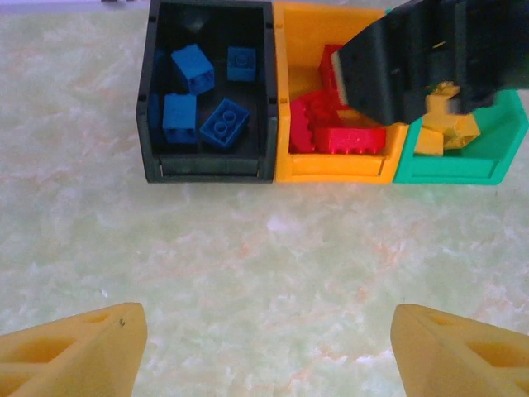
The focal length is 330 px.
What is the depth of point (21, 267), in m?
0.293
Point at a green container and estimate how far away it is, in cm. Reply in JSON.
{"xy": [482, 163], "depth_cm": 33.0}
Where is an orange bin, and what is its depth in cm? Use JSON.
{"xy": [306, 26], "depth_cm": 34.7}
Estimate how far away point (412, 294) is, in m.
0.320
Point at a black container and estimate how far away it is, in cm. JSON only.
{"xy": [216, 25], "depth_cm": 34.2}
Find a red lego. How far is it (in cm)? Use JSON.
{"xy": [333, 141], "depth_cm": 30.7}
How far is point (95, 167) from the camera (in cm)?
33.2
